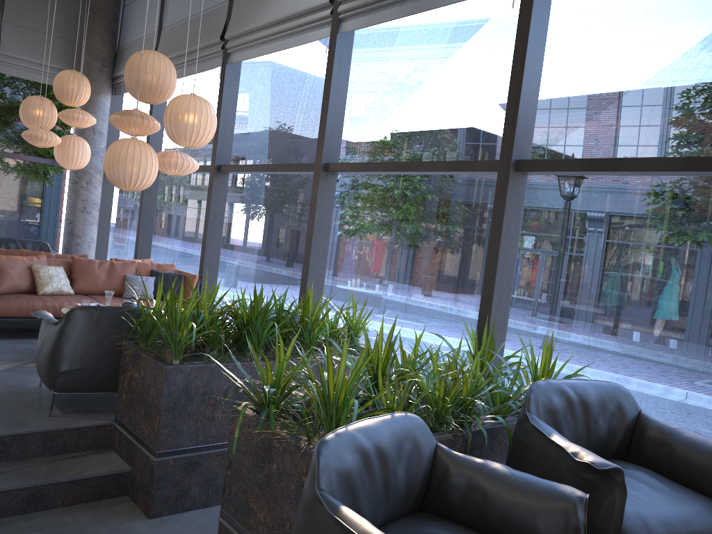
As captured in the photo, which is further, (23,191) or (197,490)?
(23,191)

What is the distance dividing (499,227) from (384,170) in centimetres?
130

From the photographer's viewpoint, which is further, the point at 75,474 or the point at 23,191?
the point at 23,191

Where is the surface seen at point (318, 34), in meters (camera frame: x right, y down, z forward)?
(-0.35, -2.18, 5.78)

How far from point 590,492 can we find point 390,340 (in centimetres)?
127

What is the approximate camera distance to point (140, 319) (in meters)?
3.76

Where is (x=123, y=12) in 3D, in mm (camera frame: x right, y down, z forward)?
(-3734, -4091, 9900)

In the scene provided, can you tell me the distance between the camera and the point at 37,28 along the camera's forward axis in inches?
374

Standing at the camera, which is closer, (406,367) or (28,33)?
(406,367)

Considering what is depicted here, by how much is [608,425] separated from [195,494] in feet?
7.90

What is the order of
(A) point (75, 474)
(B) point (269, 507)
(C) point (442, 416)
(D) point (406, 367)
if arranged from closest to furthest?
(B) point (269, 507) → (C) point (442, 416) → (D) point (406, 367) → (A) point (75, 474)

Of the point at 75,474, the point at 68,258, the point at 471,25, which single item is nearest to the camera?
the point at 75,474

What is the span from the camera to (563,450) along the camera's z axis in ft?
8.60

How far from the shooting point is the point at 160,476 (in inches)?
141

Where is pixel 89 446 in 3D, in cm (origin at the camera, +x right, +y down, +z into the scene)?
(-173, 116, 399)

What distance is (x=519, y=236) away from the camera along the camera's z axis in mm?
4149

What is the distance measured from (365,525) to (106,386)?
9.60ft

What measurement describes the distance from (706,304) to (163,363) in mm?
3006

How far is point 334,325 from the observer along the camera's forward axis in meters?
4.56

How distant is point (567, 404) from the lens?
3051 millimetres

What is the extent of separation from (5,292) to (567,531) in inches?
231

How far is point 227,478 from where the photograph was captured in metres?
2.93

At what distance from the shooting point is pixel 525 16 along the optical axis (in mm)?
3987
